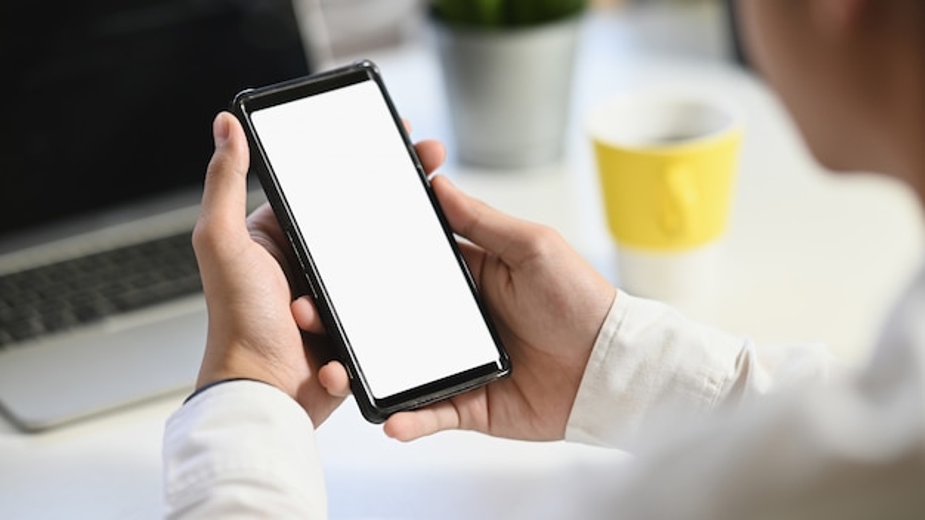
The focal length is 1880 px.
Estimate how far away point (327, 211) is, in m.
0.894
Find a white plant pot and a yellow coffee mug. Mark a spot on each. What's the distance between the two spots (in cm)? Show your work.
White plant pot: at (509, 90), depth ≈ 116.9 cm
Yellow coffee mug: at (665, 167), depth ≈ 101.2 cm
Offset in the image plane ≈ 9.8 cm
Depth offset = 116.9 - 101.2 = 15.7 cm
Straight-line distance = √(offset in the image plane² + depth offset²) = √(9.8² + 15.7²) = 18.5 cm
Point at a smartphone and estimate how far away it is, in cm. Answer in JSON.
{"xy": [371, 238], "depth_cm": 89.9}
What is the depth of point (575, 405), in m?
0.904
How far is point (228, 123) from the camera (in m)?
0.876
